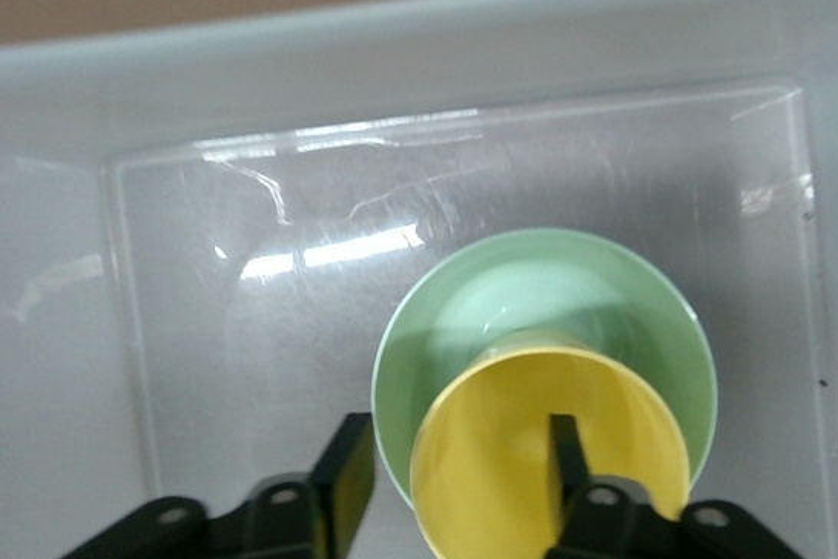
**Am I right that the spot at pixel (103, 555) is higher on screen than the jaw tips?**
No.

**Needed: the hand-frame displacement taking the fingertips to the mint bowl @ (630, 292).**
Right by 63 mm, up by 37 mm, forward by 74 mm.

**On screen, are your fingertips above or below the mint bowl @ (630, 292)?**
Below.

